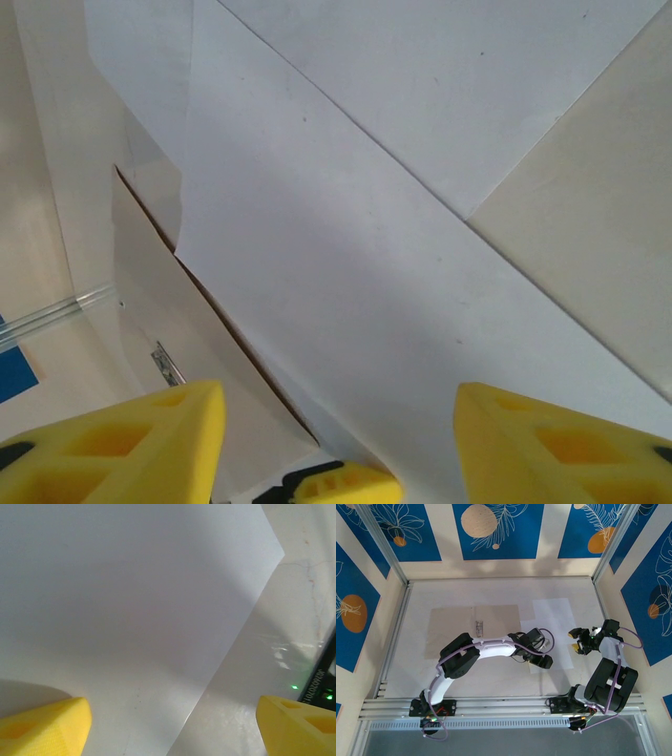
**How far away from the viewer does the folder at [210, 357] sit?
A) 39 centimetres B) 154 centimetres C) 78 centimetres D) 304 centimetres**
A)

**How far do I need to slide sideways to line up with the folder at [210, 357]?
A) 12 centimetres to the left B) 12 centimetres to the right**
A)

